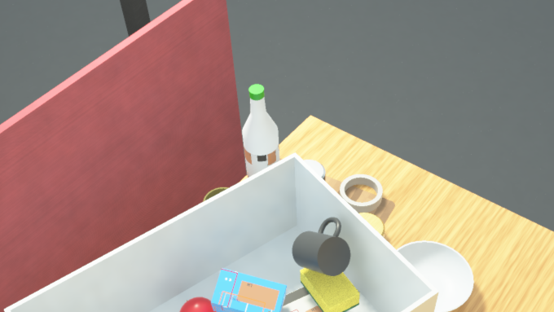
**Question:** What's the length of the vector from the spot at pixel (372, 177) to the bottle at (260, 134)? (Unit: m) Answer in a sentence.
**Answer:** distance from the spot at pixel (372, 177) to the bottle at (260, 134) is roughly 0.31 metres

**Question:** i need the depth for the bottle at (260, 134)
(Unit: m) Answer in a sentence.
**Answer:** In camera coordinates, the bottle at (260, 134) has a depth of 1.40 metres.

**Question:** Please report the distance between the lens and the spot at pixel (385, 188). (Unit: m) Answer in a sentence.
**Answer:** The spot at pixel (385, 188) lies at roughly 1.55 metres from the camera.

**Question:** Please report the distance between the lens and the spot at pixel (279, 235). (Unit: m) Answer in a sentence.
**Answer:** The spot at pixel (279, 235) has a depth from the camera of 1.47 metres.

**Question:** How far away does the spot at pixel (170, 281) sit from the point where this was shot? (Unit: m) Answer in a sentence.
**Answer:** Along the camera's viewing axis, the spot at pixel (170, 281) is 1.33 metres out.

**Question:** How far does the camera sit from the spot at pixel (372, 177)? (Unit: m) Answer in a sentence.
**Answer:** The camera's distance to the spot at pixel (372, 177) comes out to 1.55 metres.

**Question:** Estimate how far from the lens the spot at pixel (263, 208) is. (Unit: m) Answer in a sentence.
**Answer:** The estimated depth of the spot at pixel (263, 208) from the camera is 1.37 metres.

